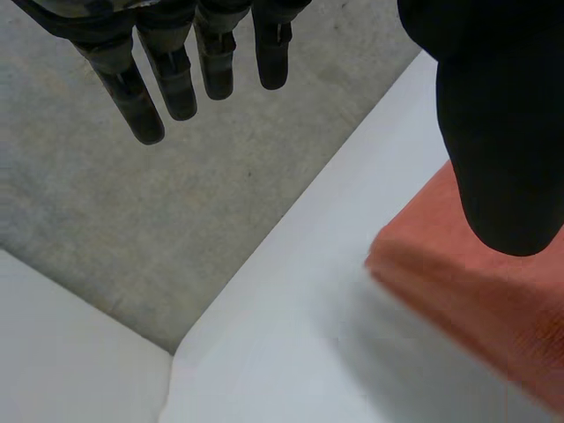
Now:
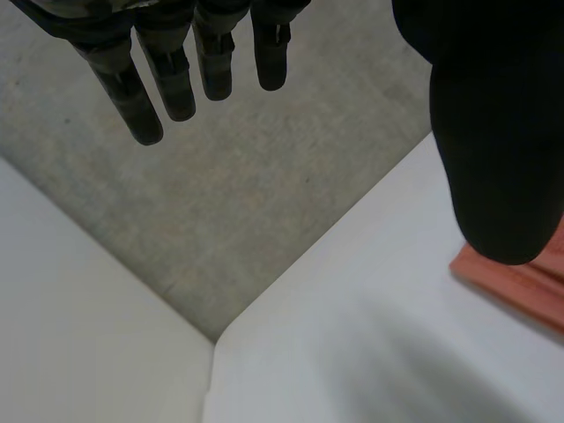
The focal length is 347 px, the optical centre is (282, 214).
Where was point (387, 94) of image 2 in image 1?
[321, 77]
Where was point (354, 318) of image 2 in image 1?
[294, 314]
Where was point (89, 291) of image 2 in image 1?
[17, 320]
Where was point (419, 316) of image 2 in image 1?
[351, 305]
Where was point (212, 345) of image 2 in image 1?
[170, 356]
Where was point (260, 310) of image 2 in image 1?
[214, 314]
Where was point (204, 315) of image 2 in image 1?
[159, 327]
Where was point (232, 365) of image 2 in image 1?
[186, 376]
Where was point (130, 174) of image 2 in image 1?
[57, 188]
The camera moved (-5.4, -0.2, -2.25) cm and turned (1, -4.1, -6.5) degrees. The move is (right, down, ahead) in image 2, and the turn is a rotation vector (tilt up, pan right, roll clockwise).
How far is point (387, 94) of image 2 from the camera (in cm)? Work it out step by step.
Match in image 1: (321, 77)
Lens distortion: small
With the camera's turn undone = (321, 77) rotated by (-1, 4.1, 6.5) degrees = (361, 89)
Shift in x = 361 − 387 = -26 px
Pixels from centre = 361 − 282 = 79 px
Depth = (focal length × move right − pixels from centre × move ahead) / shift = (347 × (-5.4) − 79 × (-2.25)) / (-26) = (-1873.8 − (-177.75)) / (-26) = -1696.05 / (-26) = 65.2 cm
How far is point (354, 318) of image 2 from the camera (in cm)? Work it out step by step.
Match in image 1: (294, 314)
Lens distortion: small
With the camera's turn undone = (294, 314) rotated by (-1, 4.1, 6.5) degrees = (307, 323)
Shift in x = 307 − 354 = -47 px
Pixels from centre = 307 − 282 = 25 px
Depth = (focal length × move right − pixels from centre × move ahead) / shift = (347 × (-5.4) − 25 × (-2.25)) / (-47) = (-1873.8 − (-56.25)) / (-47) = -1817.55 / (-47) = 38.7 cm
